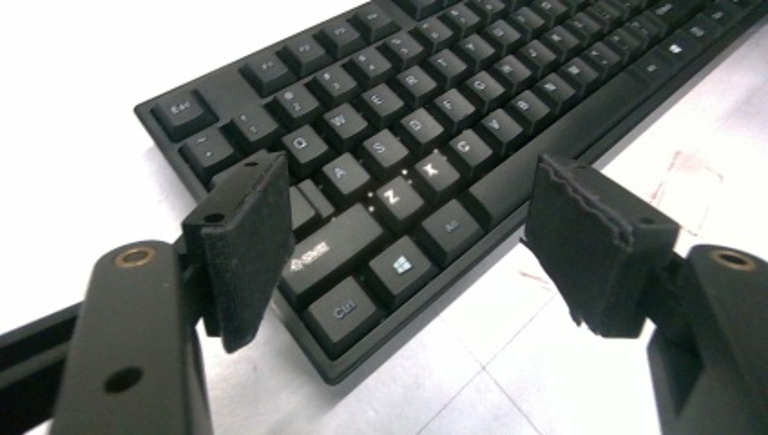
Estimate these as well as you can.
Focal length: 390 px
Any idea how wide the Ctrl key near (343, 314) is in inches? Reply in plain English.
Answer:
About 0.8 in, judging by the image.
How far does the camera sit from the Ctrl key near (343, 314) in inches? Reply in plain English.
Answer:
It's roughly 4.8 in from the lens.
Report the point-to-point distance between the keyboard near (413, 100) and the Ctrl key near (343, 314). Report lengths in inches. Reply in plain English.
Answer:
The distance is about 3.6 in.
